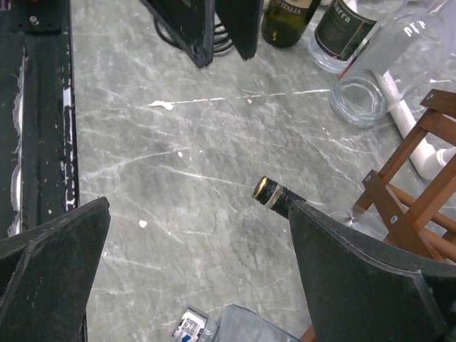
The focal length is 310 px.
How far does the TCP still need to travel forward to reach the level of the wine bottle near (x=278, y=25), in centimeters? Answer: 41.2 centimeters more.
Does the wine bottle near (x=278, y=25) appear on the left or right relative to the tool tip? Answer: It's right for the wine bottle near (x=278, y=25).
